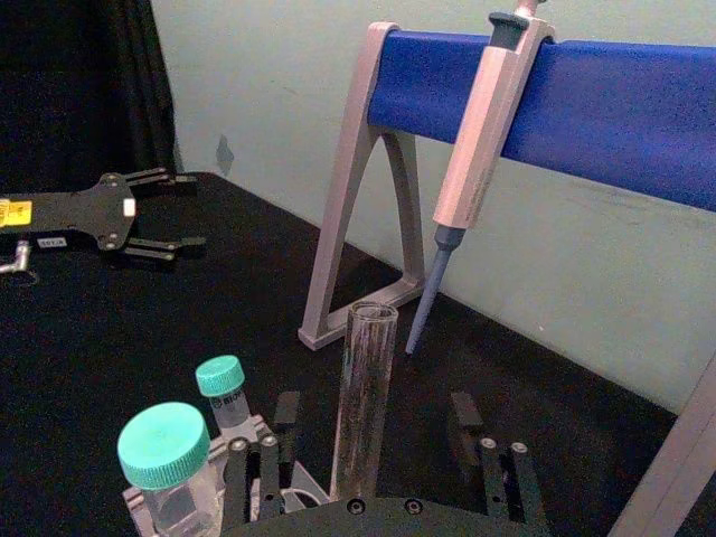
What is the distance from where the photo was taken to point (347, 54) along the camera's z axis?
50.5 centimetres

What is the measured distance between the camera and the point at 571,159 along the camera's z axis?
0.784ft

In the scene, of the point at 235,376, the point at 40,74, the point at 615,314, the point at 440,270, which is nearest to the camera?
the point at 235,376

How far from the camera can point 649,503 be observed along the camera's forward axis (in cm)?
22.4

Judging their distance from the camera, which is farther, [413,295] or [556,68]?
[413,295]

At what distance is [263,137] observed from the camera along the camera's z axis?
2.270ft

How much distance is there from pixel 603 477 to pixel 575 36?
1.052ft

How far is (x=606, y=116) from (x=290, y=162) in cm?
50.0

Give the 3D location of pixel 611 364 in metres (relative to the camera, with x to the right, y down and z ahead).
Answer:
(0.229, 0.085, 0.390)

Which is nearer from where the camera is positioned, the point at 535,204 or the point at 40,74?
the point at 535,204

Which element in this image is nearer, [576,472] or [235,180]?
[576,472]

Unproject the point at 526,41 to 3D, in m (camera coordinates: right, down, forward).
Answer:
(0.090, -0.119, 0.230)

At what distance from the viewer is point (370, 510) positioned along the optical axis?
0.326 feet

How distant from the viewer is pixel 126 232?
1.108ft

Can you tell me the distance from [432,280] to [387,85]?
15.1 cm

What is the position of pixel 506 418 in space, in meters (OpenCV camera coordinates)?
(0.119, 0.119, 0.347)

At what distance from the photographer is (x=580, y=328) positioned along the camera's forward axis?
0.401 m

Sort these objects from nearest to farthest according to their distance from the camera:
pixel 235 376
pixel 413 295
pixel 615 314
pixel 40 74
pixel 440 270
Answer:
1. pixel 235 376
2. pixel 440 270
3. pixel 615 314
4. pixel 413 295
5. pixel 40 74

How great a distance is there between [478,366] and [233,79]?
1.908 ft

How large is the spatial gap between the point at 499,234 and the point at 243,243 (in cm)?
34.0

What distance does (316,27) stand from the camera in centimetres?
52.8

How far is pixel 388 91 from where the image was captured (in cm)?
32.6

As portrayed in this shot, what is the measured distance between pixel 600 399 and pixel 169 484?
340 millimetres
